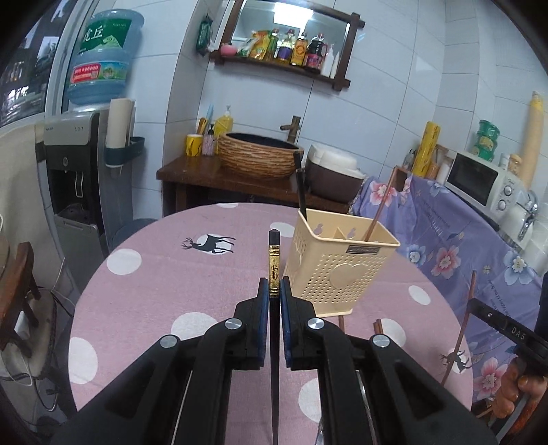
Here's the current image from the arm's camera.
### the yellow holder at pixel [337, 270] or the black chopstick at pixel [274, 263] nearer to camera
black chopstick

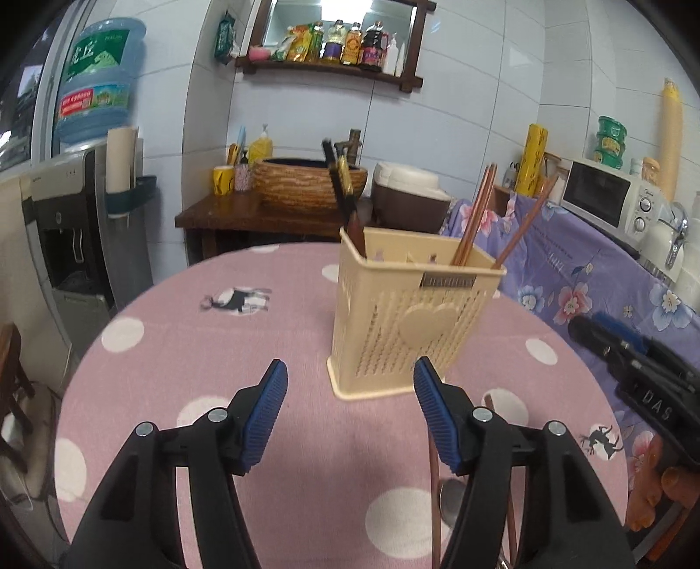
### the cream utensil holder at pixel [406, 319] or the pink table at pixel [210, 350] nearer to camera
cream utensil holder

